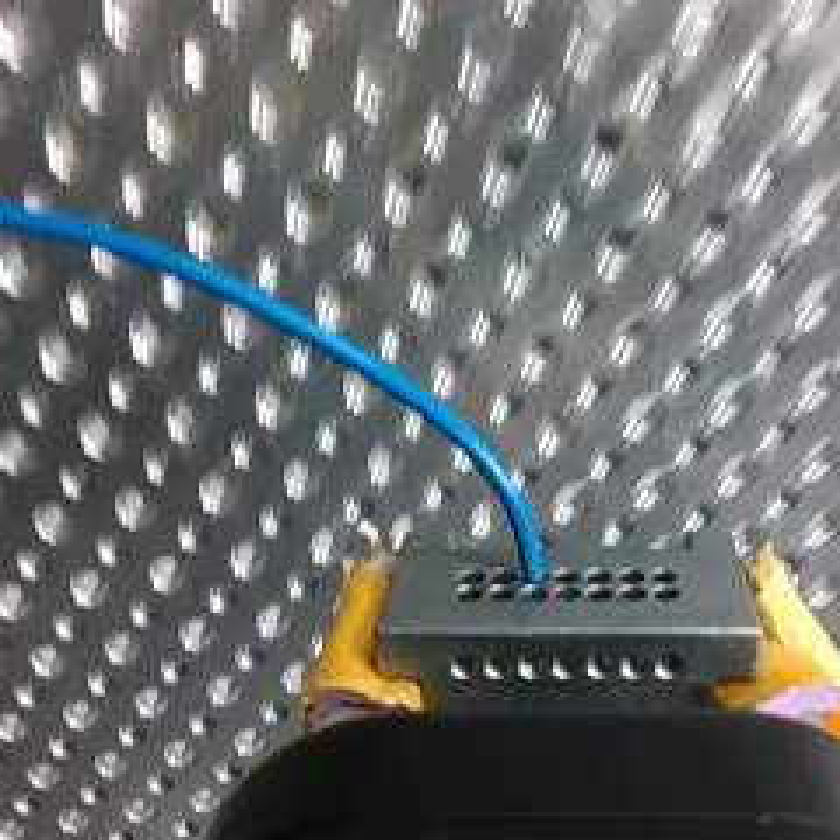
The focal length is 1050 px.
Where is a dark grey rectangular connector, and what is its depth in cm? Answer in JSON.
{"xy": [621, 638], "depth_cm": 11.2}
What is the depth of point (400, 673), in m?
0.114
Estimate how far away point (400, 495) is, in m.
0.249
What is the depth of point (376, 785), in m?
0.077
